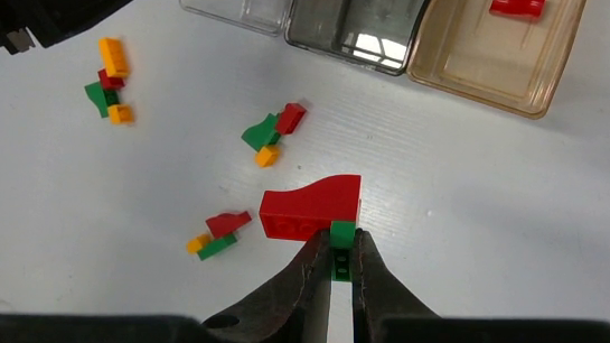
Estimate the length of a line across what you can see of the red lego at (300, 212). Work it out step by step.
Actual size ≈ 3.3 cm
Opposite edges: (262, 221), (358, 199)
Size in the image = √((358 - 262)² + (221 - 199)²) = 98 px
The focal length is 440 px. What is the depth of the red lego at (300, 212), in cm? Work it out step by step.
Depth = focal length · actual size / size in the image = 440 · 3.3 / 98 = 14.8 cm
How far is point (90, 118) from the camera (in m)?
0.411
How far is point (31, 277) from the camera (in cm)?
47.3
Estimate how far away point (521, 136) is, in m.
0.301
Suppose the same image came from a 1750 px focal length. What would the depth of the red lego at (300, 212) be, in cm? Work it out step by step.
Depth = focal length · actual size / size in the image = 1750 · 3.3 / 98 = 58.9 cm
